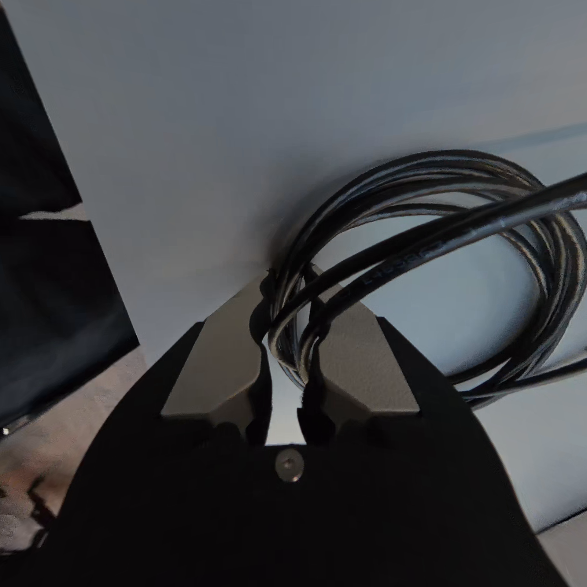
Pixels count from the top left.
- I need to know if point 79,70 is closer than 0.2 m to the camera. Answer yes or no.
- Yes.
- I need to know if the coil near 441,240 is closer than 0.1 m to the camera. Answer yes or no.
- Yes.
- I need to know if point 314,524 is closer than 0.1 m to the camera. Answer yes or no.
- Yes.
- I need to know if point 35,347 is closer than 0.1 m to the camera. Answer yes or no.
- No.
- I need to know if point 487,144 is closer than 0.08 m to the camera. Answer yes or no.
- No.
